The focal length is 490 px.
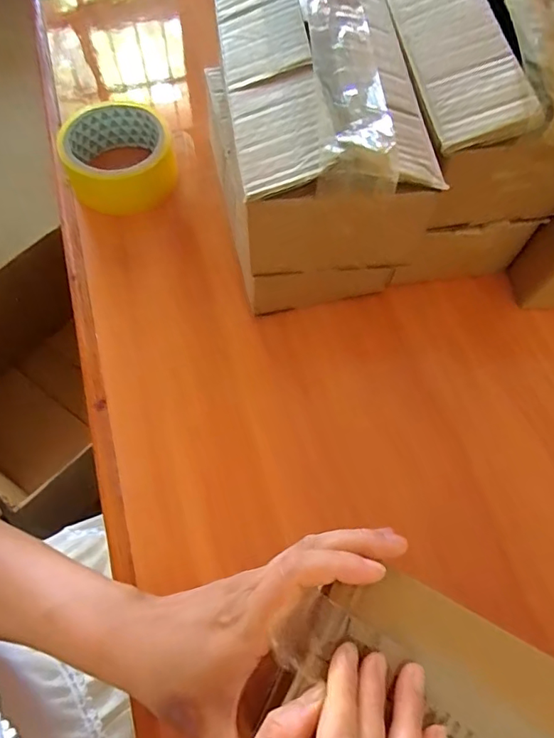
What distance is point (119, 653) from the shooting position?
25.6 centimetres

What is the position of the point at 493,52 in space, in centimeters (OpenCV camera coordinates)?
(13.2, -19.4, 30.6)

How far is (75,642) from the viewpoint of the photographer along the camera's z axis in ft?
0.870

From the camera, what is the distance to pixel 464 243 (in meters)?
0.375

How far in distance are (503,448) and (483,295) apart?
125mm

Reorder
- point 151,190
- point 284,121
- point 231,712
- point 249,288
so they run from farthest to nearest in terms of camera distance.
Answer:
1. point 151,190
2. point 249,288
3. point 284,121
4. point 231,712

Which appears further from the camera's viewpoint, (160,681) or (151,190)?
(151,190)

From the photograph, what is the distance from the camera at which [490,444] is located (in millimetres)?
384

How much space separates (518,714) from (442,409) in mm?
204

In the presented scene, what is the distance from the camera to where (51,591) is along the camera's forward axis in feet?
0.934

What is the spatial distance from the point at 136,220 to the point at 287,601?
0.354m

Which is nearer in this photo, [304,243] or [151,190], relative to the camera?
[304,243]

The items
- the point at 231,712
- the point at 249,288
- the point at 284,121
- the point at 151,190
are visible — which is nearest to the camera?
the point at 231,712

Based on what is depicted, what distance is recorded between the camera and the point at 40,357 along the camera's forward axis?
1151 millimetres

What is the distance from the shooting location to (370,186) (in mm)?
267

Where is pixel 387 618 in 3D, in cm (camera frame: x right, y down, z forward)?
(5.6, 12.7, 25.2)

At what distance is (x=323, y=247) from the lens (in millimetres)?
308

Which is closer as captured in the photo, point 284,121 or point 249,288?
point 284,121

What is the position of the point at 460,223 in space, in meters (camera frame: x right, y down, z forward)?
(0.128, -0.102, 0.349)

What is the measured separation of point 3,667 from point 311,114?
16.19 inches

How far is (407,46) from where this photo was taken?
12.90 inches

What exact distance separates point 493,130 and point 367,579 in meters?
0.256

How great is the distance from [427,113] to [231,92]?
0.393ft
